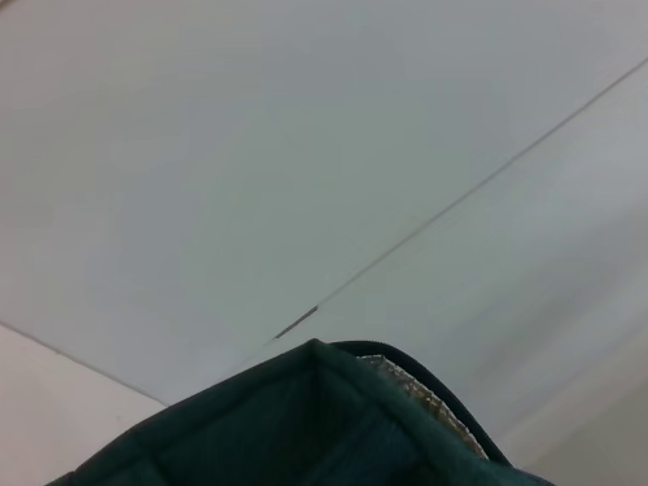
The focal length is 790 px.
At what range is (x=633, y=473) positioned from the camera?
1.544 m

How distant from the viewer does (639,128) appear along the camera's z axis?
2.364ft

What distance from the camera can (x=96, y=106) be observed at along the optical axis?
1.318ft

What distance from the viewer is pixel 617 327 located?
1168 millimetres

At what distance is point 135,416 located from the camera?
58.5 centimetres

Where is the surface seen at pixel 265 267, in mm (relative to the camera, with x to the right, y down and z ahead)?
(-43, 18, 580)

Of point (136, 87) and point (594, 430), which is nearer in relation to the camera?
point (136, 87)

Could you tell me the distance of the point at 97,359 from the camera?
56.0cm

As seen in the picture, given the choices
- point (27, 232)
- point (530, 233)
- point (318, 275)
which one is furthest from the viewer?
point (530, 233)

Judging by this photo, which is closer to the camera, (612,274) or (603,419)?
(612,274)

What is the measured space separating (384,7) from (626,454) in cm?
136.0

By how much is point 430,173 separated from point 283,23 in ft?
0.706

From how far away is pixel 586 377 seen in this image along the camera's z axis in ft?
4.268

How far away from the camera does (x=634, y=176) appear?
0.794m

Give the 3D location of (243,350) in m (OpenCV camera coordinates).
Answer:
(-0.067, 0.090, 0.656)

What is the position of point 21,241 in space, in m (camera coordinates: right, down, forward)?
(-0.167, -0.001, 0.443)

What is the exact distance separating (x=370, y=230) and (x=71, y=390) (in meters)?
0.247

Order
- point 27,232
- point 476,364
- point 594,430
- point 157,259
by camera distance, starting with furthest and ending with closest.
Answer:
point 594,430, point 476,364, point 157,259, point 27,232

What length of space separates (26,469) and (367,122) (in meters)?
0.287

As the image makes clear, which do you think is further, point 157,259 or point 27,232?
point 157,259

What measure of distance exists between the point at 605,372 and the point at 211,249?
1.006 meters

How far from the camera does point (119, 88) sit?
400mm

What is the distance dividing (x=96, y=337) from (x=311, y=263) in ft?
0.548
